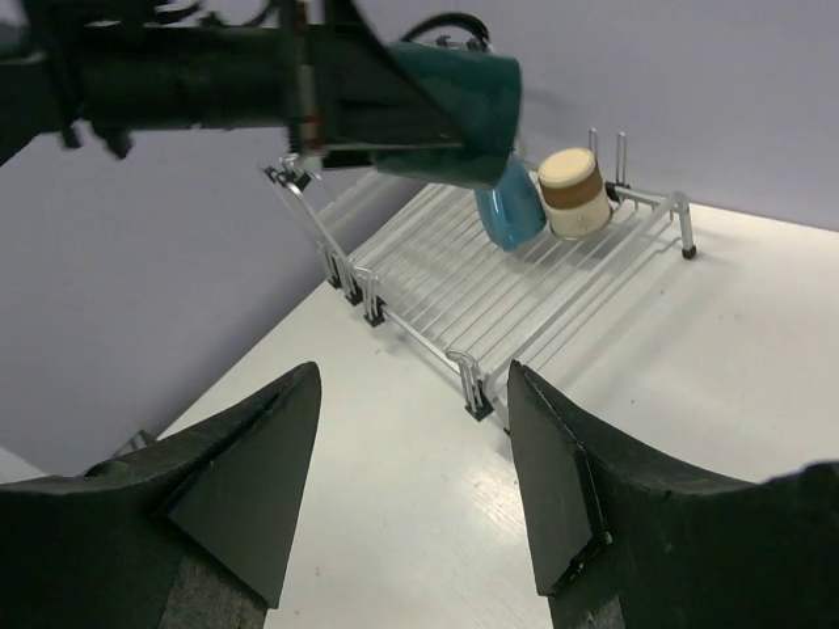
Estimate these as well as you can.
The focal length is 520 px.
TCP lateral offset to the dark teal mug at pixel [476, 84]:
3 cm to the right.
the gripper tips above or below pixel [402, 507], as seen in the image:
Above.
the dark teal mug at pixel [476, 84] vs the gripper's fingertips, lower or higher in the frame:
Higher.
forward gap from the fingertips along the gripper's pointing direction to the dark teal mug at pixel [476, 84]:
22 cm.
